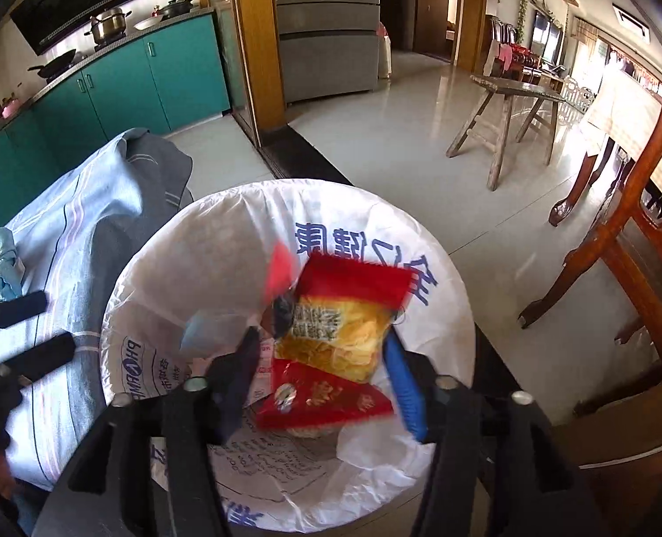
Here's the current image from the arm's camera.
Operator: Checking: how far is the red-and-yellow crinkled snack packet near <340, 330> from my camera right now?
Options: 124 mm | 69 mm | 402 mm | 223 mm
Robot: 124 mm
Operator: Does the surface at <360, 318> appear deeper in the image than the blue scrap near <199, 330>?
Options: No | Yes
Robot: No
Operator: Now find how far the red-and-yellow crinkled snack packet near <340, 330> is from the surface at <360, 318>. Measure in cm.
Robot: 1.1 cm
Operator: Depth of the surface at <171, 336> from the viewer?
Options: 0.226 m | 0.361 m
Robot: 0.226 m
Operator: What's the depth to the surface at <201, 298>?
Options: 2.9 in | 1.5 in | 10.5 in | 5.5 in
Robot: 10.5 in
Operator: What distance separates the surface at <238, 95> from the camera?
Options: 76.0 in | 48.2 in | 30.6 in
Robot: 48.2 in
